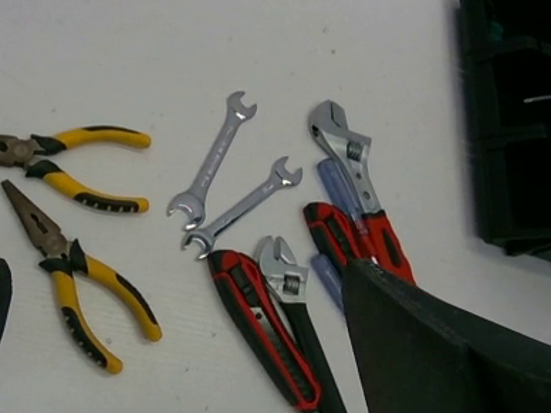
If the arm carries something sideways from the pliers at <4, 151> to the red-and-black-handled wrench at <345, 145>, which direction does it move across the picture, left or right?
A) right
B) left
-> A)
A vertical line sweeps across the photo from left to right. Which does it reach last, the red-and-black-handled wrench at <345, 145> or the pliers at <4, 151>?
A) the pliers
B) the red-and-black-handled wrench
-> B)
